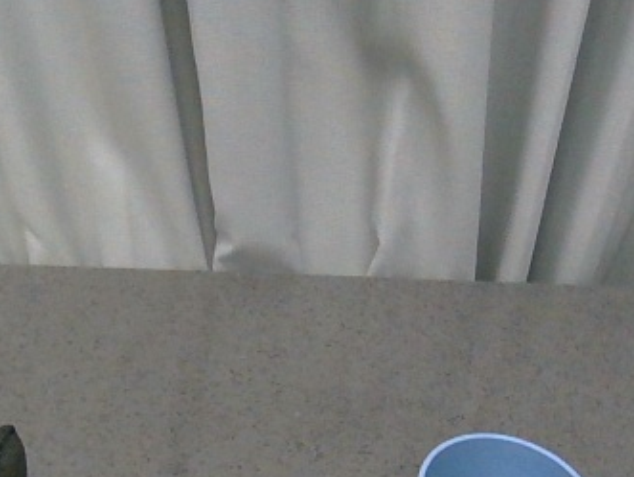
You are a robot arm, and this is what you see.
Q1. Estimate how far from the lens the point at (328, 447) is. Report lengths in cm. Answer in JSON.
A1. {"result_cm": 49.2}

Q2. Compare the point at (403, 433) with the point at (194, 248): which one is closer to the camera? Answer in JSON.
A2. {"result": "point at (403, 433)"}

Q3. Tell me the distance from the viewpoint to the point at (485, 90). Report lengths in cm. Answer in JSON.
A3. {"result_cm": 60.6}

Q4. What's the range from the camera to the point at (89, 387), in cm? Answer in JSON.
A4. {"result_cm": 52.2}

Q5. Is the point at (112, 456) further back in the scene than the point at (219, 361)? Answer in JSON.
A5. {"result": false}

